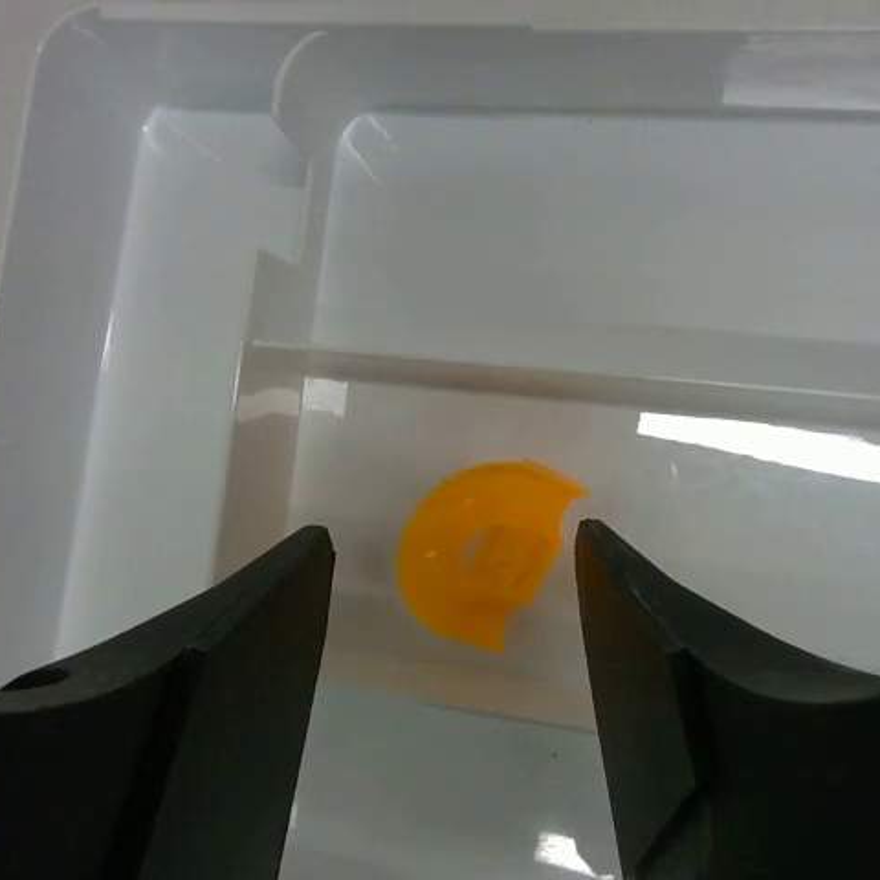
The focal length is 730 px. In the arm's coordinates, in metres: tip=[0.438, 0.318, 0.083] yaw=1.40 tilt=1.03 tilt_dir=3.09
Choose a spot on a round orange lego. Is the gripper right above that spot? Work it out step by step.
Round orange lego: at (484, 550)
Going straight down, the gripper lands at: (490, 540)
Gap right in the picture ≈ -0.002 m
Gap up in the picture ≈ -0.002 m
Picture right, in the arm's axes = (cos(yaw), sin(yaw)) = (cos(1.40), sin(1.40)) = (0.170, 0.985)
Picture up, in the arm's axes = (-sin(yaw), cos(yaw)) = (-0.985, 0.170)
Move = gap right × picture right + gap up × picture up = -0.002 × (0.170, 0.985) + (-0.002) × (-0.985, 0.170) = (0.002, -0.002) m
Goal = tip + move = (0.438, 0.318) + (0.002, -0.002) = (0.440, 0.316) m
Length of the move = √(0.002² + (-0.002)²) = 0.003 m
Lined up (within 0.02 m)? 0.003 < 0.02, so yes
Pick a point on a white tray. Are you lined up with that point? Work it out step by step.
White tray: at (164, 129)
Going straight down, the gripper lands at: (490, 540)
Gap right in the picture ≈ -0.104 m
Gap up in the picture ≈ 0.130 m
Picture right, in the arm's axes = (cos(yaw), sin(yaw)) = (cos(1.40), sin(1.40)) = (0.170, 0.985)
Picture up, in the arm's axes = (-sin(yaw), cos(yaw)) = (-0.985, 0.170)
Move = gap right × picture right + gap up × picture up = -0.104 × (0.170, 0.985) + 0.130 × (-0.985, 0.170) = (-0.146, -0.080) m
Goal = tip + move = (0.438, 0.318) + (-0.146, -0.080) = (0.292, 0.238) m
Length of the move = √((-0.146)² + (-0.080)²) = 0.166 m
Lined up (within 0.02 m)? 0.166 ≥ 0.02, so no
